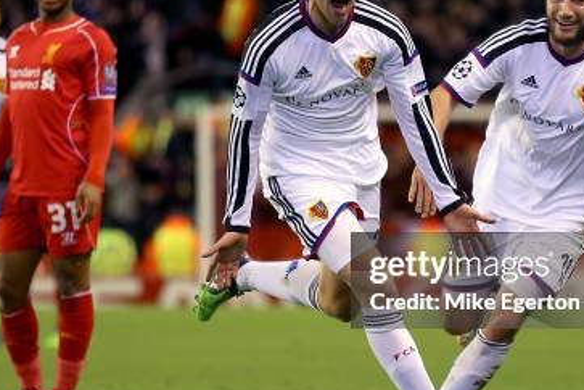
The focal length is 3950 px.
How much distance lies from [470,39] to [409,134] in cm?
2849

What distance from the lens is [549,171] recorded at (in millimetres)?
17618

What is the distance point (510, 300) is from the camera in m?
17.0

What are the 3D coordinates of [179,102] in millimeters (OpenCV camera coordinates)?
(-1279, -1051, 44861)

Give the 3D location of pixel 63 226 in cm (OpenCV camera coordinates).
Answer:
(-111, 15, 1915)

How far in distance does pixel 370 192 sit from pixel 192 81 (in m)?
28.3

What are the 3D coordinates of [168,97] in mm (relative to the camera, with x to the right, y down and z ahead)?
(-1413, -1110, 45047)

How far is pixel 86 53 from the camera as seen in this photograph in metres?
19.2

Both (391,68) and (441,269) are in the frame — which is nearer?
(391,68)

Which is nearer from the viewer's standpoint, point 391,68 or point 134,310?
point 391,68

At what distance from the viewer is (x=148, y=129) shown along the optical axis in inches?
1721

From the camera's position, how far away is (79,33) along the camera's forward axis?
1921 cm

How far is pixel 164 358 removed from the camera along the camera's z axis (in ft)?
93.0

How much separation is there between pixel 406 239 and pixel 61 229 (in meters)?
18.2

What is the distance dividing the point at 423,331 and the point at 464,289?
16749mm

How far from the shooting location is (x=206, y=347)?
100 ft

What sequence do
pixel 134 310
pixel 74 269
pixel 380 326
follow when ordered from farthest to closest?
pixel 134 310
pixel 74 269
pixel 380 326

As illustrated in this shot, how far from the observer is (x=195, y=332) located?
3353 centimetres

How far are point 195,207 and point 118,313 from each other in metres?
4.33

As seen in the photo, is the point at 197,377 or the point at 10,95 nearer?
the point at 10,95

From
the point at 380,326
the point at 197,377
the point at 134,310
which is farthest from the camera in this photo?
the point at 134,310

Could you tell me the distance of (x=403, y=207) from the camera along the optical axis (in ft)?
132

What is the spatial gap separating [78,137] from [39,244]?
568mm
